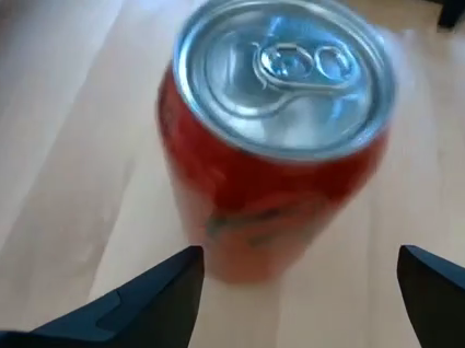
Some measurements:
For alignment with the can @ [297, 57], how should the TCP move across and up or down in its own frame?
Options: left by 0.002 m / up by 0.058 m | left by 0.002 m / down by 0.058 m
Answer:
left by 0.002 m / up by 0.058 m
How far does the can @ [297, 57] lie from the point of view of this shot?
Options: 0.160 m | 0.094 m | 0.055 m
Answer:
0.094 m
